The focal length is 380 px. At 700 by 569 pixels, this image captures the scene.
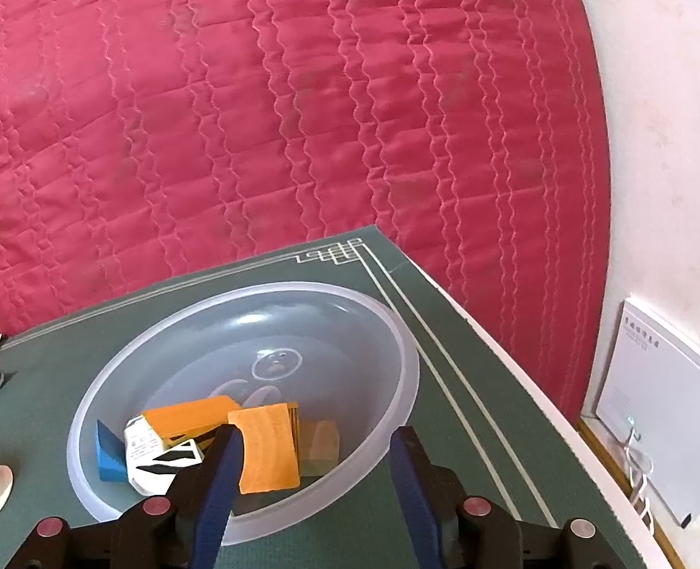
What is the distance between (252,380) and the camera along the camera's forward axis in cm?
24.5

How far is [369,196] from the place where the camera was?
50.5 centimetres

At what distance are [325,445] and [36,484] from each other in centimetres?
22.2

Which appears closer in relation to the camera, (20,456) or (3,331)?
(20,456)

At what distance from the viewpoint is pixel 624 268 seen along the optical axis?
0.613 metres

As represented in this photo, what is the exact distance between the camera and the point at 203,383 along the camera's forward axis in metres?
0.251

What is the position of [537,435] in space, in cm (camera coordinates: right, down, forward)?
(10.2, 7.6, 17.0)

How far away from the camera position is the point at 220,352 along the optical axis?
0.925ft

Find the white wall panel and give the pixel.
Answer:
(671, 410)

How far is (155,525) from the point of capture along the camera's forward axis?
57 millimetres

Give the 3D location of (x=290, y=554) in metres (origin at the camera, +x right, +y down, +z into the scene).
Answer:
(-0.024, 0.118, 0.132)

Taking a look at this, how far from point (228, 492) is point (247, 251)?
43.8 cm

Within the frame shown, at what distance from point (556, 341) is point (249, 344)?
2.058 feet

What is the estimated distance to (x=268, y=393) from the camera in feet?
0.746

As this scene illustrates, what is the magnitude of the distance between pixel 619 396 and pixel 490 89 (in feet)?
2.216

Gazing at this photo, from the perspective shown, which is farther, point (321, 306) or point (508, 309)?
point (508, 309)

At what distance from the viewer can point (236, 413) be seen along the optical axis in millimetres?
162

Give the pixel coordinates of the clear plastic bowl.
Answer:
[391, 343]

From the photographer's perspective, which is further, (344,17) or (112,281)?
(112,281)
